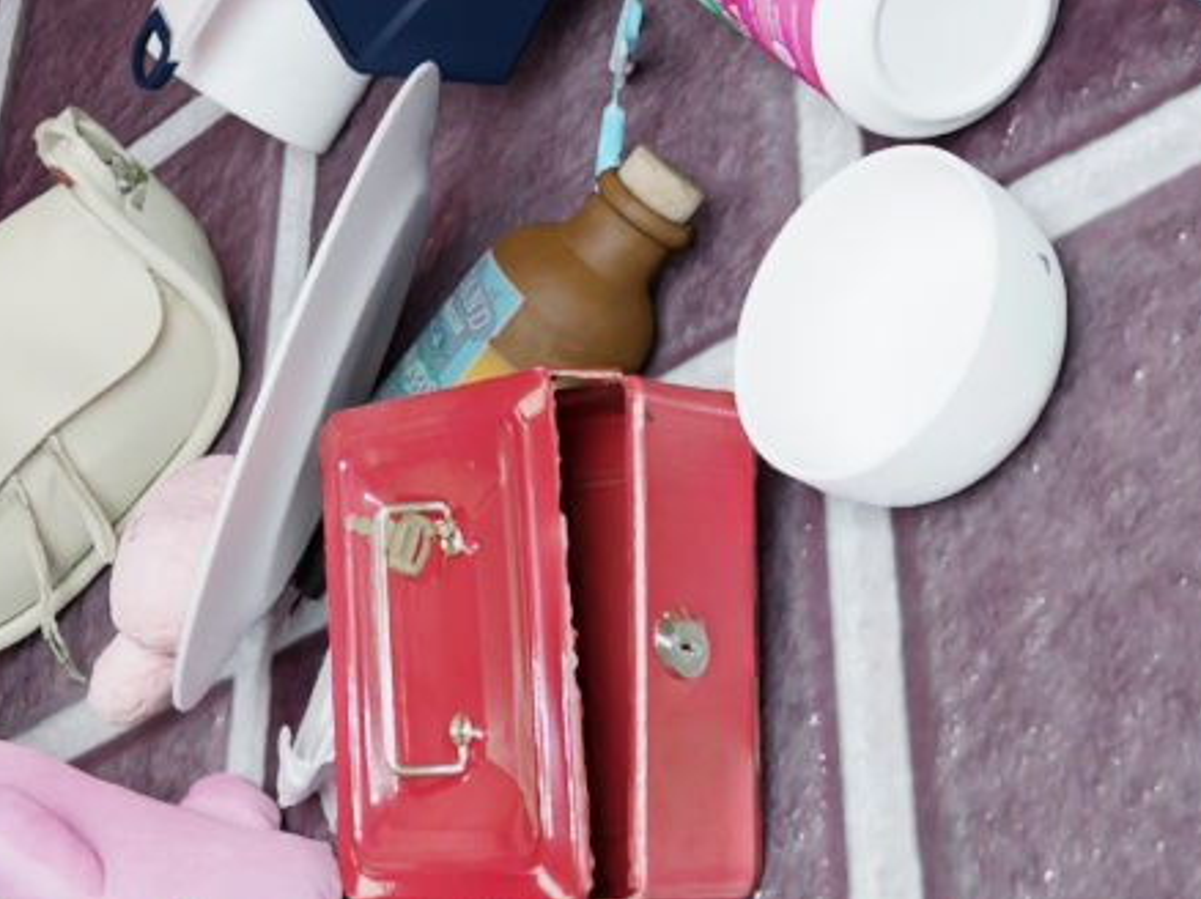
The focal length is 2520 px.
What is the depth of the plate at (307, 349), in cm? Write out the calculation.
Edges: (430, 63), (209, 688)
Physical span: about 23.6 cm
Apparent span = sqrt((430 - 209)^2 + (688 - 63)^2) = 663 px
Distance from the camera = focal length * physical span / apparent span = 2520 * 23.6 / 663 = 89.7 cm
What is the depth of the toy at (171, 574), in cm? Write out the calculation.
Edges: (191, 461), (123, 729)
Physical span: about 10.8 cm
Apparent span = sqrt((191 - 123)^2 + (729 - 461)^2) = 276 px
Distance from the camera = focal length * physical span / apparent span = 2520 * 10.8 / 276 = 98.6 cm
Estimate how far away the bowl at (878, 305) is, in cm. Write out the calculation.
Edges: (901, 144), (898, 508)
Physical span: about 10.8 cm
Apparent span = sqrt((901 - 898)^2 + (508 - 144)^2) = 364 px
Distance from the camera = focal length * physical span / apparent span = 2520 * 10.8 / 364 = 74.8 cm
